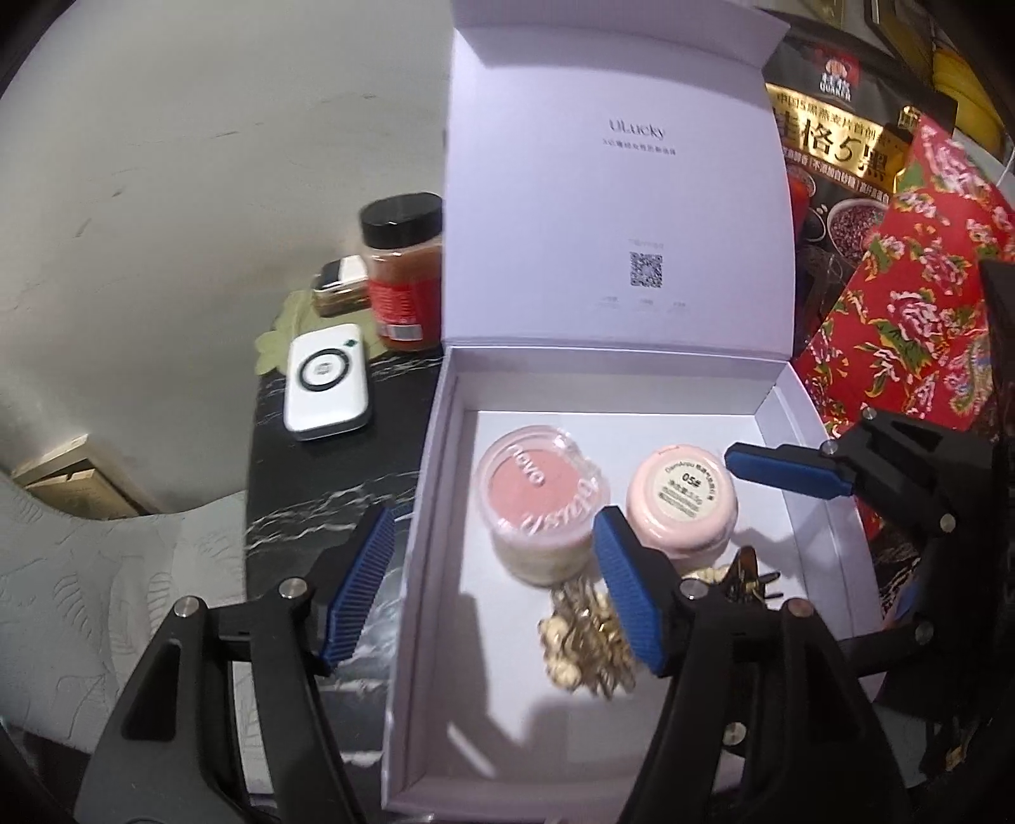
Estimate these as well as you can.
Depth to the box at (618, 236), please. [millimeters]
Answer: Roughly 192 mm from the viewpoint.
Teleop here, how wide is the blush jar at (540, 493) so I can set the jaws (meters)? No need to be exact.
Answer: 0.05 m
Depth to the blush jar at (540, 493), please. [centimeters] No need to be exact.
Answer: The blush jar at (540, 493) sits about 15 cm away.
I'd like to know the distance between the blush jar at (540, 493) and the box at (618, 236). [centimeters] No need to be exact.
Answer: ~14 cm
